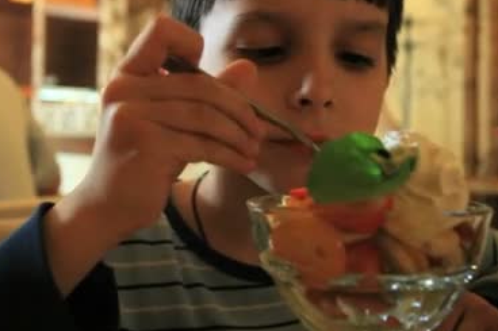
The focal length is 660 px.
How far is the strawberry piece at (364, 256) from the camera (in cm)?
39.8
